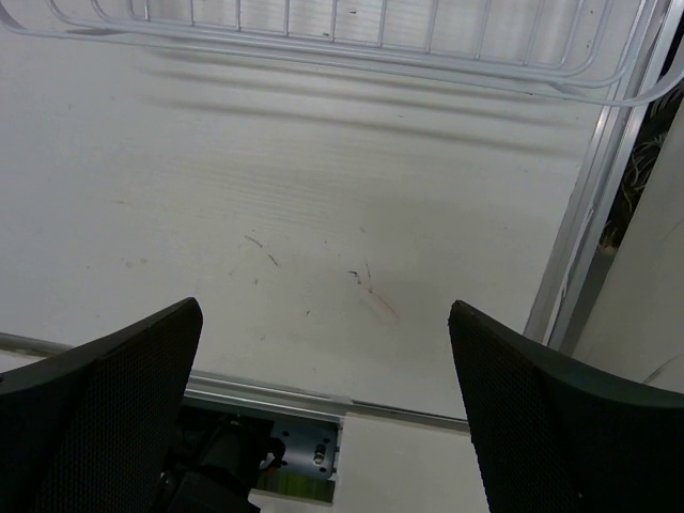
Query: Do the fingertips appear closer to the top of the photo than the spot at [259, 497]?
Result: Yes.
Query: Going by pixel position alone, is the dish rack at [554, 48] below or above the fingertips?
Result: The dish rack at [554, 48] appears above the fingertips in the 2D image.
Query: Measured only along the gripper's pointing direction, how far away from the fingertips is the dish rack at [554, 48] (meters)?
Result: The forward distance from the fingertips along the gripper's axis to the dish rack at [554, 48] is 0.195 m.
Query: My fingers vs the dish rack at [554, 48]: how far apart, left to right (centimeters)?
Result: Laterally, the dish rack at [554, 48] lies away from the gripper tips by 14.2 cm right.
